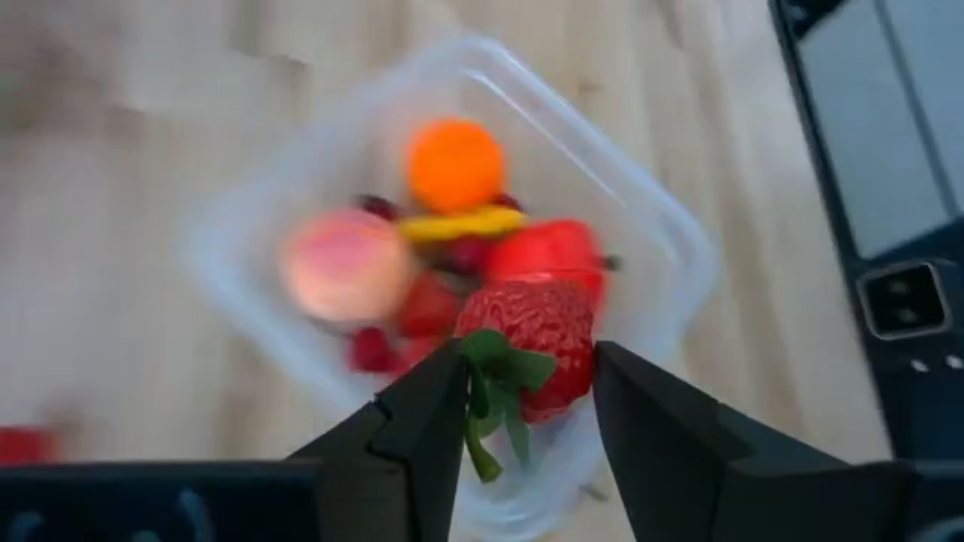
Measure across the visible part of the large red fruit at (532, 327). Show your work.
True span ≈ 3.3 cm
Endpoints: (496, 283), (585, 393)
Span in pixels = √((585 − 496)² + (393 − 283)²) = 141 px
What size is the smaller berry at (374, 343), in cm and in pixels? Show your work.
True span ≈ 2.1 cm
Endpoints: (374, 327), (374, 372)
Span in pixels = 372 − 327 = 45 px
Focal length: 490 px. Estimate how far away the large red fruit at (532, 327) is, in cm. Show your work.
Distance from the camera = focal length × true span / span in pixels = 490 × 3.3 / 141 = 11.5 cm
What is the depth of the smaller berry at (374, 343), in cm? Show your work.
Distance from the camera = focal length × true span / span in pixels = 490 × 2.1 / 45 = 22.9 cm
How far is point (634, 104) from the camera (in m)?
0.342
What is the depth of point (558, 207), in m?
0.302
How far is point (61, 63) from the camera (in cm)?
24.7
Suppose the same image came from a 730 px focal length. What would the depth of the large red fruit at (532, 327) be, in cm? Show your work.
Distance from the camera = focal length × true span / span in pixels = 730 × 3.3 / 141 = 17.1 cm
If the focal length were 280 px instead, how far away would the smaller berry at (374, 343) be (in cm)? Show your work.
Distance from the camera = focal length × true span / span in pixels = 280 × 2.1 / 45 = 13.1 cm
